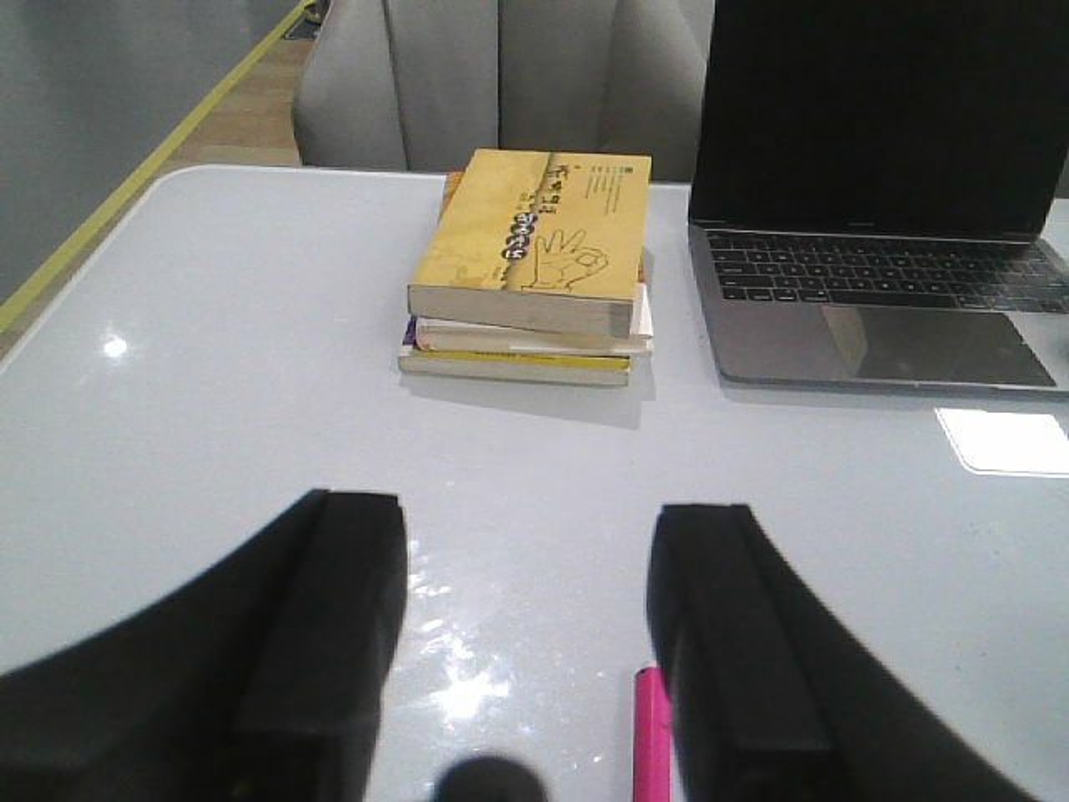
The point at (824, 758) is 0.28 m above the table.
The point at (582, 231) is 0.07 m above the table.
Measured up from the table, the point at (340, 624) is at 0.28 m.
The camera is 0.35 m above the table.
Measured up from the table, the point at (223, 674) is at 0.28 m.
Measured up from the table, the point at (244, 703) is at 0.28 m.
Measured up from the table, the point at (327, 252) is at 0.00 m.
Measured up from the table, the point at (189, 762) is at 0.28 m.
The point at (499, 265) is 0.07 m above the table.
